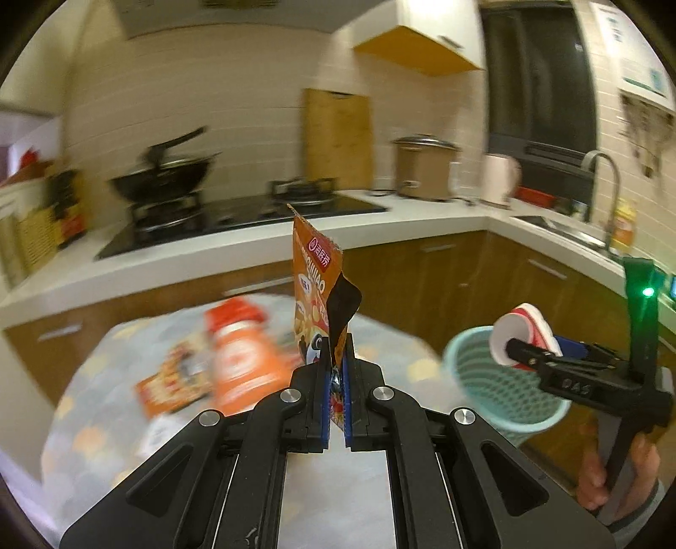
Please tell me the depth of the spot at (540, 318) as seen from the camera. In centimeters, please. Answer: 21.4 centimeters
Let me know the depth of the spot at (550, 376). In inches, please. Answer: 4.7 inches
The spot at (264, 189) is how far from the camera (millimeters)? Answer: 953 millimeters
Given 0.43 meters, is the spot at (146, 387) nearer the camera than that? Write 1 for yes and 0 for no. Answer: 1
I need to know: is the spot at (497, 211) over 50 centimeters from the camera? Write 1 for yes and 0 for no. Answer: 1
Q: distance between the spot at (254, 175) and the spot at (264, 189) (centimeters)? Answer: 7.0 centimeters
